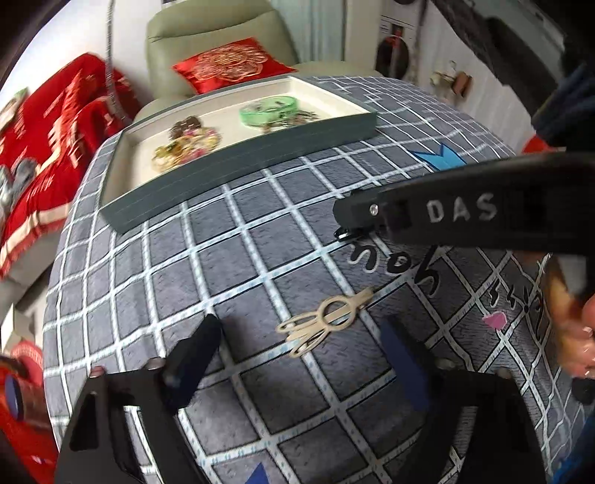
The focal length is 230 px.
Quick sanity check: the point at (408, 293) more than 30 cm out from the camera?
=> No.
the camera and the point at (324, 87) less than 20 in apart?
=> Yes.
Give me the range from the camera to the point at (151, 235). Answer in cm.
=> Roughly 16 cm.
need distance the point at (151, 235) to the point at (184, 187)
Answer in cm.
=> Approximately 5 cm.
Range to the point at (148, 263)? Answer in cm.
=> It's about 14 cm away.
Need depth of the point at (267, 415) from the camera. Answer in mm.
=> I'd say 94 mm.
